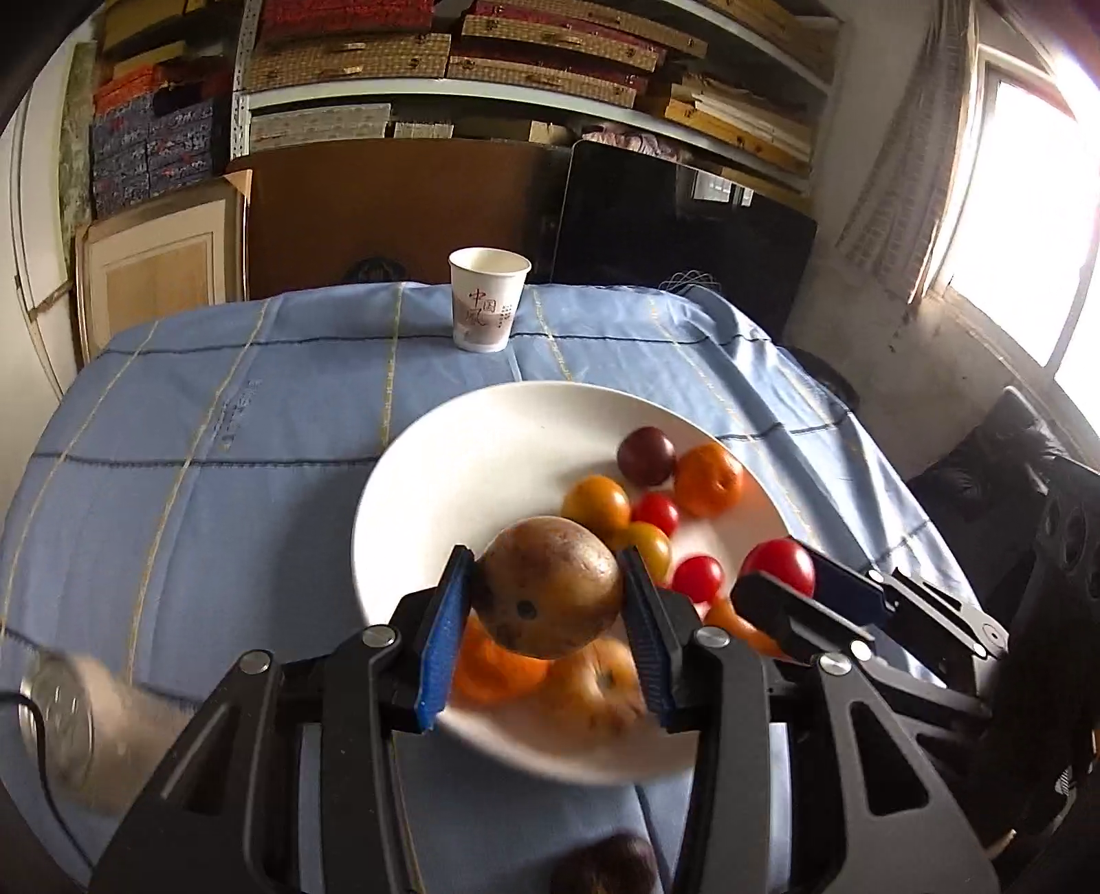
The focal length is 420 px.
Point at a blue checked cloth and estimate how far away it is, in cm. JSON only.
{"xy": [207, 427], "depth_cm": 25.3}
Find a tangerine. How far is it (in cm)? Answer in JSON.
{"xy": [709, 480], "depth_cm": 24.9}
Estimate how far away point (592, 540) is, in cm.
11.3
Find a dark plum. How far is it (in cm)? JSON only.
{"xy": [647, 456], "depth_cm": 26.3}
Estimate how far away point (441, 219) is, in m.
0.99
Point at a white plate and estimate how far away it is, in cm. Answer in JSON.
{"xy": [441, 475], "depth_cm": 24.5}
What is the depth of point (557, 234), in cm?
104.4
